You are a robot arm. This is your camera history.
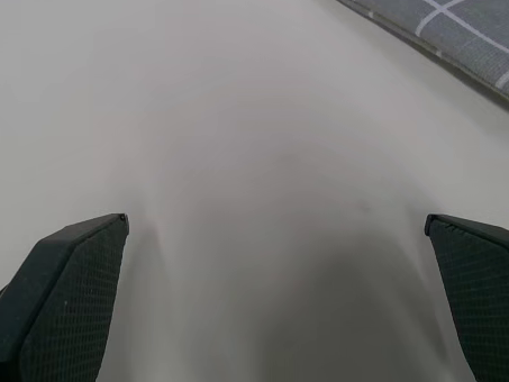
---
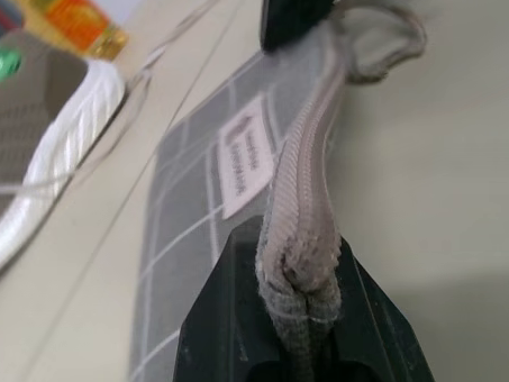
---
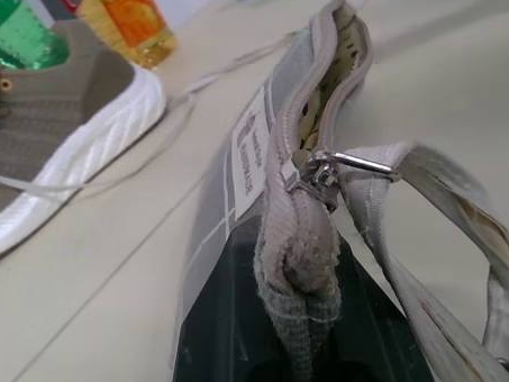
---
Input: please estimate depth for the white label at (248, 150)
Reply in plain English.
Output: Relative to the camera, the white label at (248, 150) sits at a depth of 135 mm.
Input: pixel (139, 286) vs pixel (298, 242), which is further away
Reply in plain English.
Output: Of pixel (139, 286) and pixel (298, 242), the one farther from the camera is pixel (139, 286).
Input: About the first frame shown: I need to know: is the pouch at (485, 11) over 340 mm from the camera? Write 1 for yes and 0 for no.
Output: 0
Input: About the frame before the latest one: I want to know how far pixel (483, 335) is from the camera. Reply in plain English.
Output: The depth of pixel (483, 335) is 91 mm.
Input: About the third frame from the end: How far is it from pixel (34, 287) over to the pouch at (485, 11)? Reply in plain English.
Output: The pouch at (485, 11) lies at a distance from pixel (34, 287) of about 156 mm.
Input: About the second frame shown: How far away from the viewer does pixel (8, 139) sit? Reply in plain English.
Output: The camera sees pixel (8, 139) at a depth of 343 mm.
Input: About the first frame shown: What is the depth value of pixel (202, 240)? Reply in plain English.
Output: Pixel (202, 240) sits 112 mm from the camera.
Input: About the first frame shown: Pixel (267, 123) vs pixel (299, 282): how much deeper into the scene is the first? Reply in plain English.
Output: Seen from the camera, pixel (267, 123) lies further off than pixel (299, 282) by about 31 mm.
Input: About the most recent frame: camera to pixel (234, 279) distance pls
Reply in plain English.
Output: Pixel (234, 279) is at a depth of 67 mm.
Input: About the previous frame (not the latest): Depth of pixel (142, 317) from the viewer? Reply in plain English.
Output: From the lens, pixel (142, 317) is about 143 mm away.
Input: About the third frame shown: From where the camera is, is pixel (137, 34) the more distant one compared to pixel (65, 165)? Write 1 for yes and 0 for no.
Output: 1
